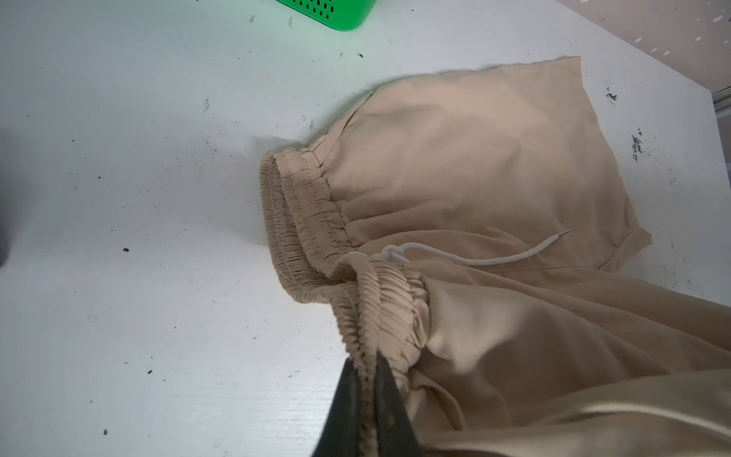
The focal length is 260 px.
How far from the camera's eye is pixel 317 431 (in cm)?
22.2

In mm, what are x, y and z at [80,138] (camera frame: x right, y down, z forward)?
(-232, -64, 210)

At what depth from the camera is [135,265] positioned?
205 mm

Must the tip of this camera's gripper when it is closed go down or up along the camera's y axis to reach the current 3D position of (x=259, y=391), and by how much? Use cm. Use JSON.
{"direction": "down", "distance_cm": 8.1}

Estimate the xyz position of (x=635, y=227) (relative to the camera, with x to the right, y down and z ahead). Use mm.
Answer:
(411, 7, 389)

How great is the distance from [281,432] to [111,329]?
0.497 feet

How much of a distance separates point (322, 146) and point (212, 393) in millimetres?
222

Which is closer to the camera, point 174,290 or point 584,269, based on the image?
point 174,290

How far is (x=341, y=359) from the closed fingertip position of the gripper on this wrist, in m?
0.160

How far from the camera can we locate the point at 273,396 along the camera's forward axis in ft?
0.712

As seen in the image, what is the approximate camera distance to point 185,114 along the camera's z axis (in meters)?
0.237

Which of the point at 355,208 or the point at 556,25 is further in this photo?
the point at 556,25

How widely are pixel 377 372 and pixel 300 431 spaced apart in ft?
0.631

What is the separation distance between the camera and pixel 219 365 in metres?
0.210

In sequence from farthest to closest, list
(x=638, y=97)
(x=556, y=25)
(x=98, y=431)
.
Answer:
(x=638, y=97) > (x=556, y=25) > (x=98, y=431)

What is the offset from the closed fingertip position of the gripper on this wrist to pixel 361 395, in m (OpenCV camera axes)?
(0.000, -0.004, -0.020)

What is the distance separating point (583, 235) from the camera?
1.133 ft

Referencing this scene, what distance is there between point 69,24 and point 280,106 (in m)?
0.181

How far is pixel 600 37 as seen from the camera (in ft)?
1.556

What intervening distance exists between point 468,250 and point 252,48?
30.5 centimetres

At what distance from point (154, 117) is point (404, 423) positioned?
0.290 m

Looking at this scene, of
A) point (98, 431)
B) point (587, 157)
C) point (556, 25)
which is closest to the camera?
point (98, 431)

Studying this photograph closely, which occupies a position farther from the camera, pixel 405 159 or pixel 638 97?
pixel 638 97

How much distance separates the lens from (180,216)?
221 millimetres

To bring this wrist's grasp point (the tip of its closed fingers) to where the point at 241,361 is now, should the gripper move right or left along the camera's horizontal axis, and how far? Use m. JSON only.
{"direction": "left", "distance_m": 0.102}

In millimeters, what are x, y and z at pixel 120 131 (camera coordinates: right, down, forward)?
(-208, -73, 219)

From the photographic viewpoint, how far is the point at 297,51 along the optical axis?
0.284 meters
